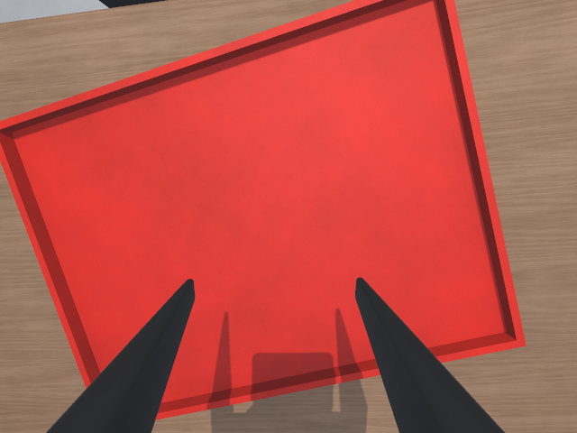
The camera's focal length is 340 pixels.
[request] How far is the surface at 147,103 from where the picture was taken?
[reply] Roughly 22.1 centimetres
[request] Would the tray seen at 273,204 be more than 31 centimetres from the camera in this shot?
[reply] Nope
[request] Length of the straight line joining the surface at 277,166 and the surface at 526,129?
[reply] Roughly 15.4 centimetres
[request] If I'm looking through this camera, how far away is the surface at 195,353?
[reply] Roughly 24.4 centimetres
